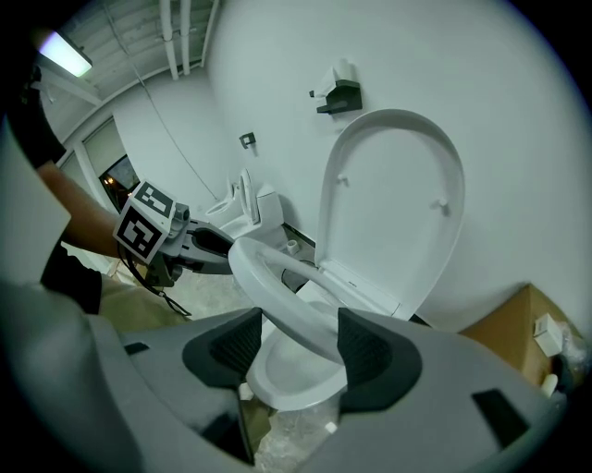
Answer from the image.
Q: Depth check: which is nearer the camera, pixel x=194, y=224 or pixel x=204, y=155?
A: pixel x=194, y=224
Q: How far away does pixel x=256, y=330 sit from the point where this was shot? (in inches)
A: 3.3 in
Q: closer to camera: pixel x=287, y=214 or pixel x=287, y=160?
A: pixel x=287, y=160
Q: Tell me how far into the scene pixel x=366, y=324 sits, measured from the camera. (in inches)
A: 2.4 in
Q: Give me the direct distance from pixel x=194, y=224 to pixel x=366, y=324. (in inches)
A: 11.2 in
